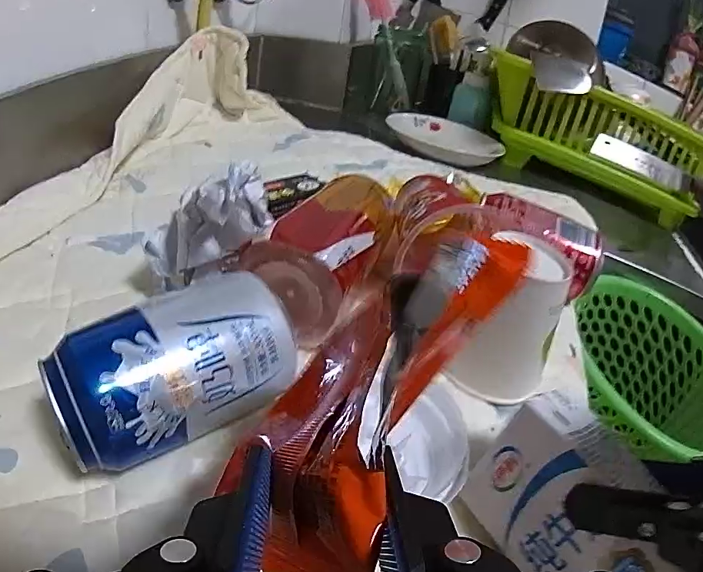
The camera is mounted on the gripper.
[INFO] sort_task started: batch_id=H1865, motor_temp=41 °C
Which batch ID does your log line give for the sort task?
H1865

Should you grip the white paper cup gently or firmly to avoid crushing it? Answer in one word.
Gently

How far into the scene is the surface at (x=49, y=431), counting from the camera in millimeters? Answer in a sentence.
The range from the camera to the surface at (x=49, y=431) is 195 mm.

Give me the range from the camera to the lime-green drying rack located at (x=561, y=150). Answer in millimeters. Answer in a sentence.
The distance from the camera to the lime-green drying rack located at (x=561, y=150) is 669 mm.

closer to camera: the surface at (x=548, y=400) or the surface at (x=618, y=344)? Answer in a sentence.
Checking the surface at (x=548, y=400) against the surface at (x=618, y=344), the one with less depth is the surface at (x=548, y=400).

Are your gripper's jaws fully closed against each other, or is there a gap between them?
There's a gap between them

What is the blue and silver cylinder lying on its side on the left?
A drink can

